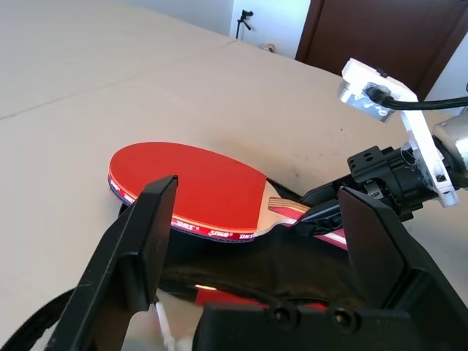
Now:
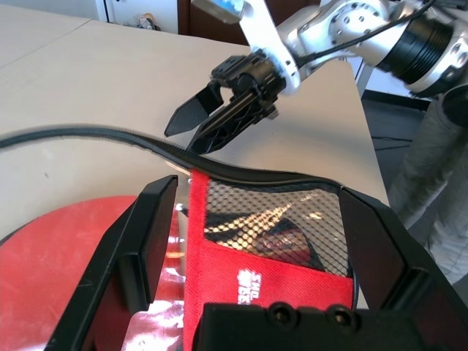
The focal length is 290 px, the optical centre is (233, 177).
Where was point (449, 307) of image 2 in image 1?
on the gripper
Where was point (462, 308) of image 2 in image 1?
on the gripper
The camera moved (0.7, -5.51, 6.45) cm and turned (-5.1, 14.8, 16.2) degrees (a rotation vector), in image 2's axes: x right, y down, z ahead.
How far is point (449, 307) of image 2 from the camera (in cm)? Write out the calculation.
In image 1: it moves with the camera, so can't triangulate
Depth by eye ≈ 6.9 cm
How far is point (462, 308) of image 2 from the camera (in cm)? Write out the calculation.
In image 1: it moves with the camera, so can't triangulate
Depth by eye ≈ 6.8 cm
